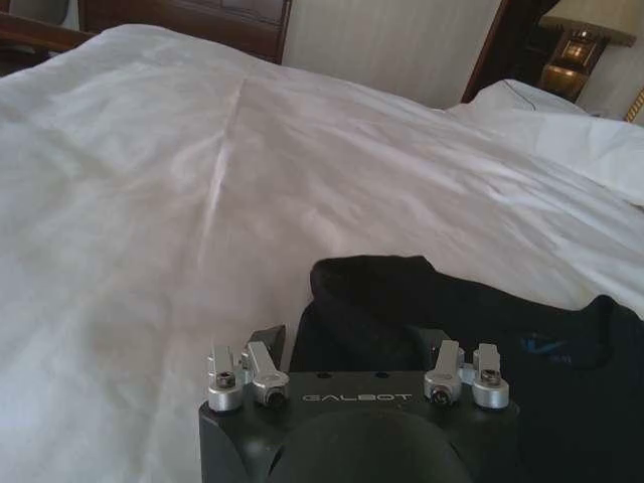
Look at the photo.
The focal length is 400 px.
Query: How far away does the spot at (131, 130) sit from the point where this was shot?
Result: 42.4 centimetres
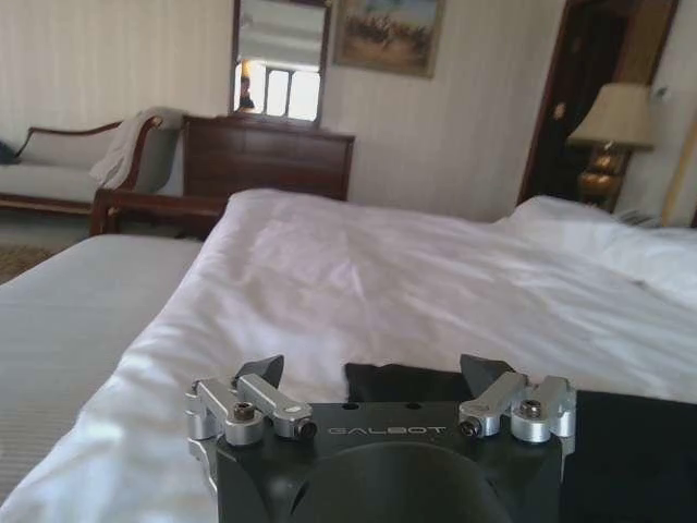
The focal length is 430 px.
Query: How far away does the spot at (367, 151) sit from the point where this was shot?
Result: 352.3 centimetres
